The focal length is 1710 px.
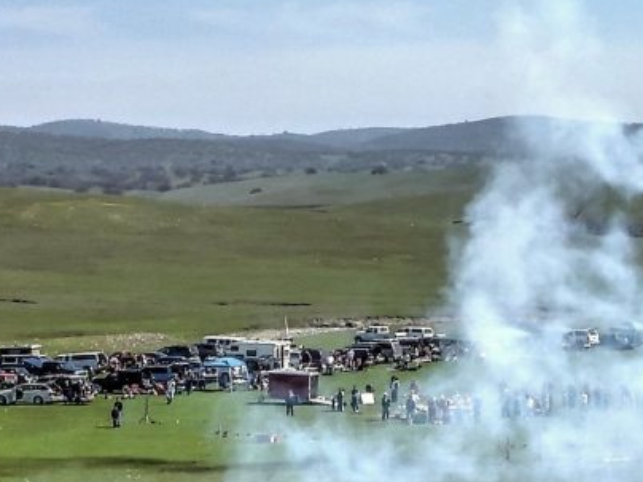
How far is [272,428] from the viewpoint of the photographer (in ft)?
246

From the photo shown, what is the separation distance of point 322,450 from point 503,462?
24.7 feet

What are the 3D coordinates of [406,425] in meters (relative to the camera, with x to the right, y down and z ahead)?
(3.72, 8.07, 74.93)

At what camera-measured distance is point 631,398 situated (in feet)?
258

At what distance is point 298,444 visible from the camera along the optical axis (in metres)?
69.4

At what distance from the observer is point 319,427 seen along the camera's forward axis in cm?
7513

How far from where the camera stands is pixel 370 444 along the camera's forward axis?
68.9 metres

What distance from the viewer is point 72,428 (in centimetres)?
7767

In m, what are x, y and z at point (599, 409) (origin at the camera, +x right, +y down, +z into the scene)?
(12.56, 7.64, 77.52)

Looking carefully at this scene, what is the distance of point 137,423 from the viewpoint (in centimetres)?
7891

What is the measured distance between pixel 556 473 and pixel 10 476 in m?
20.0

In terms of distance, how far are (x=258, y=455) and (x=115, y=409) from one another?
13.1 m

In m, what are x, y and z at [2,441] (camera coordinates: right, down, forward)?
(-13.67, 8.59, 73.49)

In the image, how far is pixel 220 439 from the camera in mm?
72081

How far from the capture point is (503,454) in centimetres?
6592
